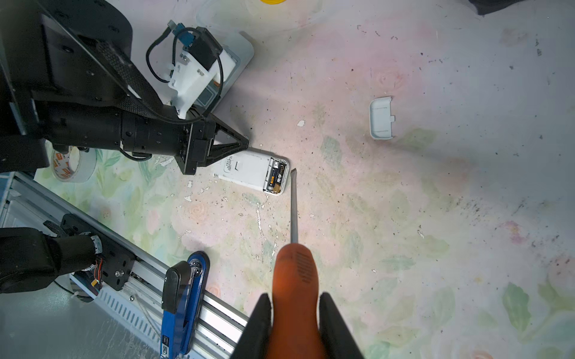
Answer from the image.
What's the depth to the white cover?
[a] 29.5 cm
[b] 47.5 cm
a
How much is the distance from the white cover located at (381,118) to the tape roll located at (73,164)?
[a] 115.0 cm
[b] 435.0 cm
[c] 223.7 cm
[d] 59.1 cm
d
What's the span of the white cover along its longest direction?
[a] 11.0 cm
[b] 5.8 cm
b
